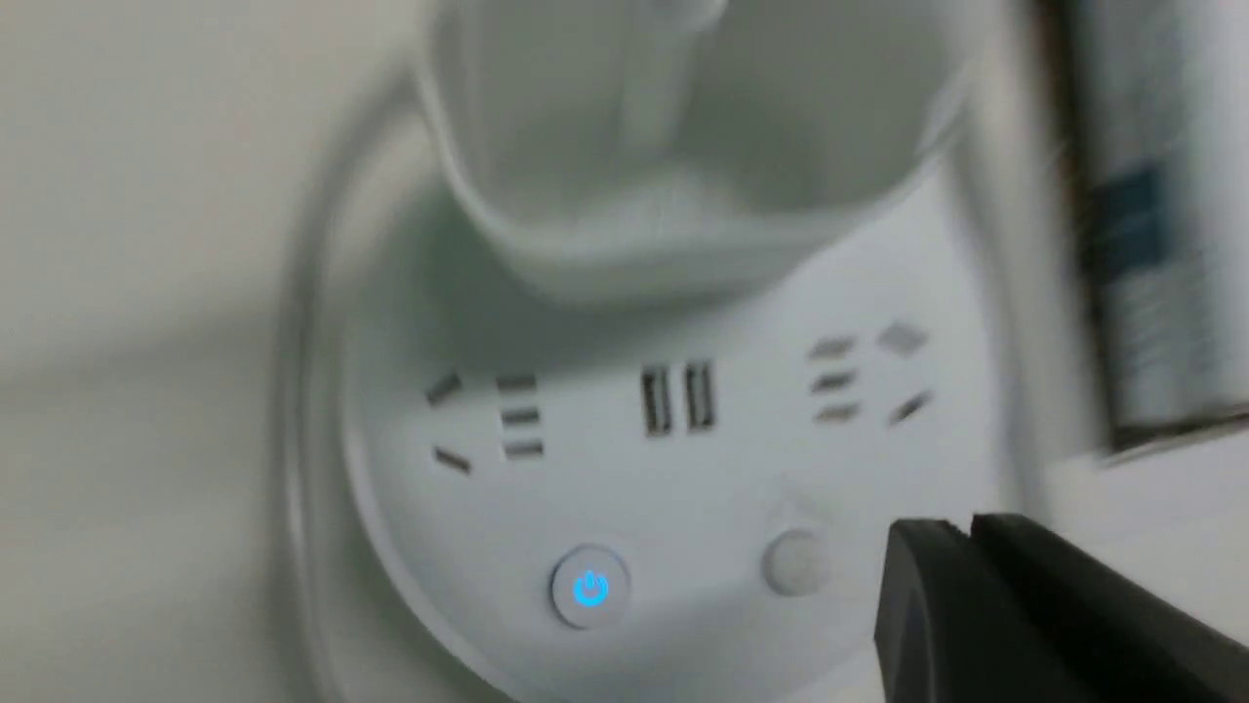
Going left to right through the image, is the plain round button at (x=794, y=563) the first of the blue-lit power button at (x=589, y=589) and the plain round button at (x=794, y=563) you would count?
No

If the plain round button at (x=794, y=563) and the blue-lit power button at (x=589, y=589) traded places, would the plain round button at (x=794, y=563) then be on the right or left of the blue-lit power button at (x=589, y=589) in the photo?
Left

